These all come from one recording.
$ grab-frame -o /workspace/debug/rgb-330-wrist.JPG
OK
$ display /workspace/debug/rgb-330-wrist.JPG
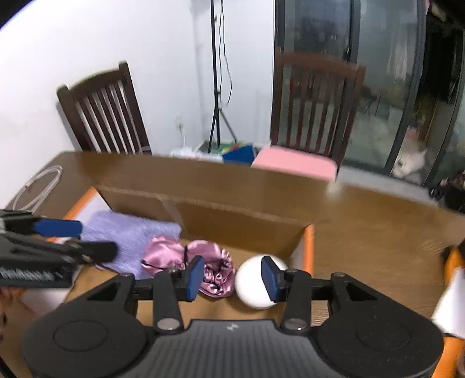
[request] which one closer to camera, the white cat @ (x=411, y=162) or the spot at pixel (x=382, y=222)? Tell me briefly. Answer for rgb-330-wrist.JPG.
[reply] The spot at pixel (x=382, y=222), it seems.
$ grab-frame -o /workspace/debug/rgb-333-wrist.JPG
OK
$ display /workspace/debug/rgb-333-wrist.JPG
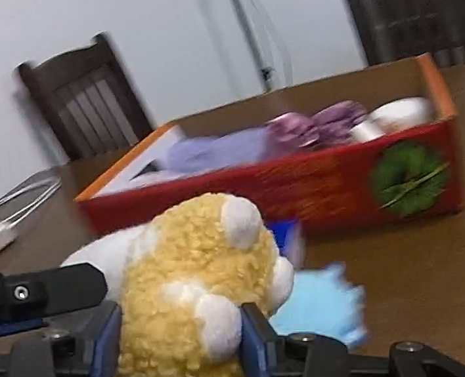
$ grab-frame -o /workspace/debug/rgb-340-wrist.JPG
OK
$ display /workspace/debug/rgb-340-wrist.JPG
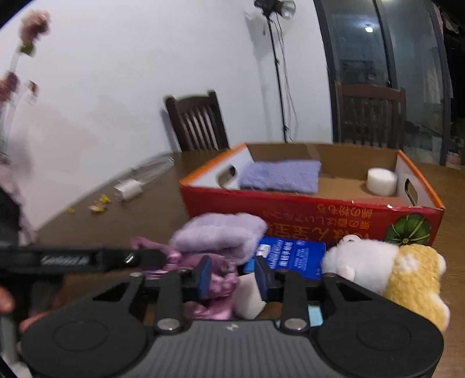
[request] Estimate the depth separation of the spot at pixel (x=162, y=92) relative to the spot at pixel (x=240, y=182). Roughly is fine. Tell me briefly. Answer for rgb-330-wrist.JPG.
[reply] Just about 0.73m.
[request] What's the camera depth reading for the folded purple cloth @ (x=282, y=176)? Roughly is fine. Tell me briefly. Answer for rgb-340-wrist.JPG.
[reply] Approximately 0.38m.
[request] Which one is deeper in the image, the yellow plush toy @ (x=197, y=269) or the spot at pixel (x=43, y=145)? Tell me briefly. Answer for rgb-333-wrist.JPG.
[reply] That's the spot at pixel (x=43, y=145).
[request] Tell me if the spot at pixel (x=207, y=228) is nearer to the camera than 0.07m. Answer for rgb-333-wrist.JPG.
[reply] No.
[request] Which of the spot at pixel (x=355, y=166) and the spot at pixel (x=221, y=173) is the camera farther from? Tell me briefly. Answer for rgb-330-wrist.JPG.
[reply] Probably the spot at pixel (x=355, y=166).
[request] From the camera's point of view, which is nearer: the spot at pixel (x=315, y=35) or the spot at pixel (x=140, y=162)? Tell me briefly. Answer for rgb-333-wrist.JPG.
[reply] The spot at pixel (x=140, y=162) is the nearer one.
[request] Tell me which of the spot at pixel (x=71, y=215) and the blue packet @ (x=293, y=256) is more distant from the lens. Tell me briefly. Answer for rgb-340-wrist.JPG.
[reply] The spot at pixel (x=71, y=215), it's more distant.
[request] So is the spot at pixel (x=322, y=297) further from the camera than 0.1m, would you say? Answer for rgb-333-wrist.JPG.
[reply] Yes.
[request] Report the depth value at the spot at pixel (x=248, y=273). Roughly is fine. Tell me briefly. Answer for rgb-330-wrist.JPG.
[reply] Its depth is about 0.24m.
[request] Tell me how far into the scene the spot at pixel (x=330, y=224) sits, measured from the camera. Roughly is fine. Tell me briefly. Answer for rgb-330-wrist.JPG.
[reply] About 0.33m.
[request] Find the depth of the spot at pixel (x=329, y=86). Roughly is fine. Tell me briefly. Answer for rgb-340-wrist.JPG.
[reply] Close to 1.47m.
